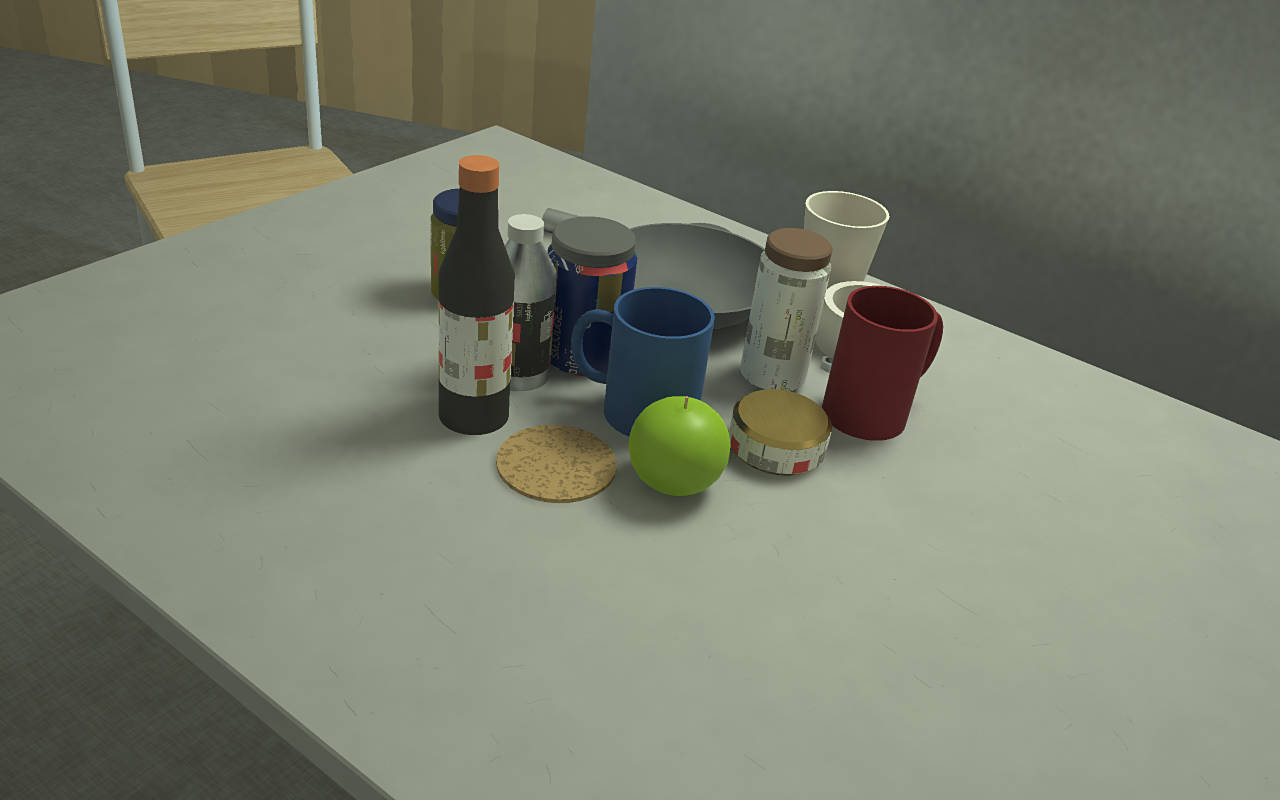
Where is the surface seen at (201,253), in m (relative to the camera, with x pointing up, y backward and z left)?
(0.150, -1.129, 0.450)

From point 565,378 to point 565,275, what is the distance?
0.103m

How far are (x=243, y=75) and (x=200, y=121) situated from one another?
327mm

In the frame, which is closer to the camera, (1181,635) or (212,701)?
(1181,635)

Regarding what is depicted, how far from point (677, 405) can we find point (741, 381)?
0.618ft

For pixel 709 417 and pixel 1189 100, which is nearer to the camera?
pixel 709 417

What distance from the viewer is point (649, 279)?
1.168 m

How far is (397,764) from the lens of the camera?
65.5cm

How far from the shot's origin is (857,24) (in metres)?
1.356

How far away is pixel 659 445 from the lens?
844 millimetres

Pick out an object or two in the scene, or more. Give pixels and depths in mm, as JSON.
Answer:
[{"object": "coaster", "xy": [556, 463], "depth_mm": 900}, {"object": "mug", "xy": [880, 361], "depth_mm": 933}]

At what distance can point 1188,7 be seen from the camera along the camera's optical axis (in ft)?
3.723

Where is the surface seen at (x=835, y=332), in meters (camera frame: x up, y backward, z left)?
(0.066, -1.072, -0.190)

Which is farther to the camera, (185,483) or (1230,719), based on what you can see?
(185,483)

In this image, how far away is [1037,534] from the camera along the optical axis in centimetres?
89.5

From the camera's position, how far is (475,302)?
85.3cm

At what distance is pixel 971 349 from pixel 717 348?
10.59 inches

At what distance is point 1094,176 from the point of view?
1.261m
